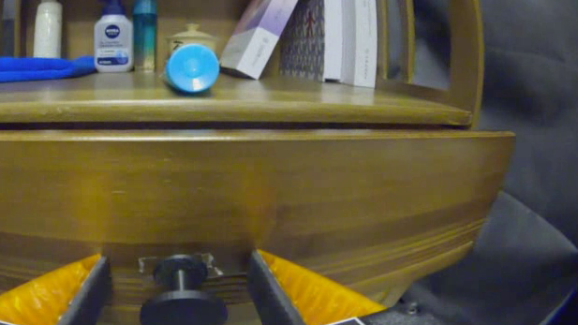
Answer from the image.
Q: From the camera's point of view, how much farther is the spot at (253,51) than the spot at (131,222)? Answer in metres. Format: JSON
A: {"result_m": 0.210}
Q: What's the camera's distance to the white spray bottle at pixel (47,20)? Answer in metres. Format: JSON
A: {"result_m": 0.302}
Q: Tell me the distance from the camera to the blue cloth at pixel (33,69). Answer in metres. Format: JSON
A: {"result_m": 0.253}
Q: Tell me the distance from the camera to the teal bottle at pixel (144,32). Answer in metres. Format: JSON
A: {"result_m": 0.396}
